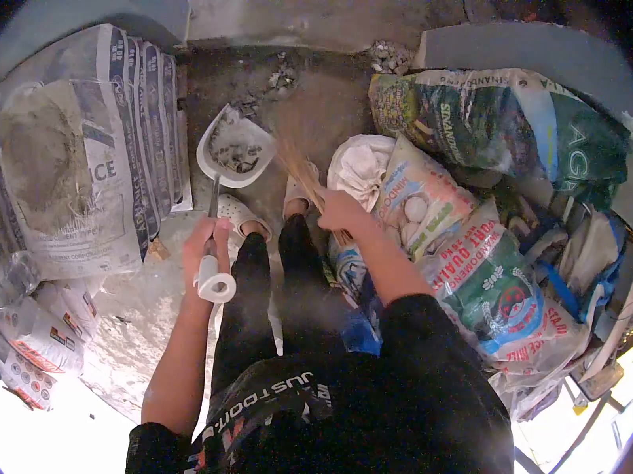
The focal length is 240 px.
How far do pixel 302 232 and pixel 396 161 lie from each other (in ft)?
1.463

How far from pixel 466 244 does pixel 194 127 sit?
3.226 ft

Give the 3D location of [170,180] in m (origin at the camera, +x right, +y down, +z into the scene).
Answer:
(-0.450, -0.182, 0.642)

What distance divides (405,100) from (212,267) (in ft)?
2.506

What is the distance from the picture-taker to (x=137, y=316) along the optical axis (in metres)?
1.163

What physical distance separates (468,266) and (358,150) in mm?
470

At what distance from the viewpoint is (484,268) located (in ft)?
1.596

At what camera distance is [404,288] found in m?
0.719

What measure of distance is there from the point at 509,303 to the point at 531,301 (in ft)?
0.237

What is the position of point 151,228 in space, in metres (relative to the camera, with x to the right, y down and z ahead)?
(-0.441, -0.030, 0.543)

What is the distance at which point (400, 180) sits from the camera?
673 mm

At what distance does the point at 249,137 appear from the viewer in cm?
83.5

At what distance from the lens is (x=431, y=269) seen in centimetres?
66.0

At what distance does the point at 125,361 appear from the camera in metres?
1.427

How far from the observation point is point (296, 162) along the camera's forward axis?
0.910m

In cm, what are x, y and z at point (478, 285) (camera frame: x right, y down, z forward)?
(40.4, 11.4, 49.6)

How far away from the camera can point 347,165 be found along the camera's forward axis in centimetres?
74.3

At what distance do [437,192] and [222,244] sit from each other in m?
0.583
